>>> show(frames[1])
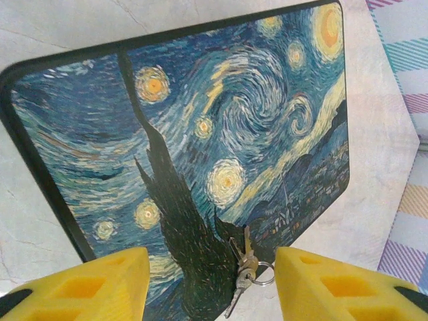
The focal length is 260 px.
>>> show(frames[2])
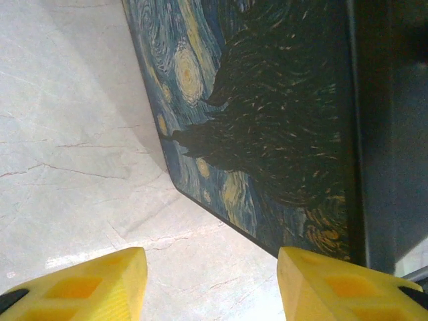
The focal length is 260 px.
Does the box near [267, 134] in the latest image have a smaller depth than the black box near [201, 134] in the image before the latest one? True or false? True
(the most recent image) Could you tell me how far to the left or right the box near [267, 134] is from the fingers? Right 2.0cm
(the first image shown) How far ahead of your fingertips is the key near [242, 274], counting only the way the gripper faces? 6.3cm
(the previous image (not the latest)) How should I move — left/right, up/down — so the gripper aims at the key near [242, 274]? Right 2.2cm, then down 8.0cm
